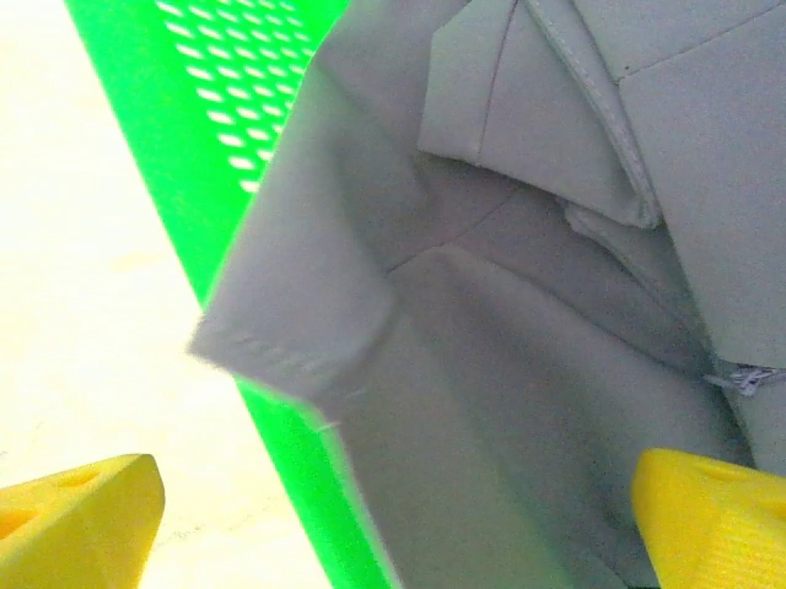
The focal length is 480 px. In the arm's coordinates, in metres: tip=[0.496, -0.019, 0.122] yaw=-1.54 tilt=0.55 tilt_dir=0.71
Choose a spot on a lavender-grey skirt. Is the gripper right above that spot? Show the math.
Lavender-grey skirt: at (528, 406)
Spot straight below the gripper: (409, 462)
Gap right in the image ≈ 0.019 m
Gap up in the image ≈ 0.000 m
Image right, in the arm's axes = (cos(yaw), sin(yaw)) = (cos(-1.54), sin(-1.54)) = (0.031, -1.000)
Image up, in the arm's axes = (-sin(yaw), cos(yaw)) = (1.000, 0.031)
Move = gap right × image right + gap up × image up = 0.019 × (0.031, -1.000) + 0.000 × (1.000, 0.031) = (0.001, -0.019) m
Goal = tip + move = (0.496, -0.019) + (0.001, -0.019) = (0.497, -0.038) m
Distance to move = √(0.001² + (-0.019)²) = 0.019 m
Lined up (within 0.02 m)? 0.019 < 0.02, so yes
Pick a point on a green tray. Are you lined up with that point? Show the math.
Green tray: at (161, 111)
Spot straight below the gripper: (409, 462)
Gap right in the image ≈ -0.067 m
Gap up in the image ≈ 0.082 m
Image right, in the arm's axes = (cos(yaw), sin(yaw)) = (cos(-1.54), sin(-1.54)) = (0.031, -1.000)
Image up, in the arm's axes = (-sin(yaw), cos(yaw)) = (1.000, 0.031)
Move = gap right × image right + gap up × image up = -0.067 × (0.031, -1.000) + 0.082 × (1.000, 0.031) = (0.080, 0.070) m
Goal = tip + move = (0.496, -0.019) + (0.080, 0.070) = (0.576, 0.051) m
Distance to move = √(0.080² + 0.070²) = 0.106 m
Lined up (within 0.02 m)? 0.106 ≥ 0.02, so no
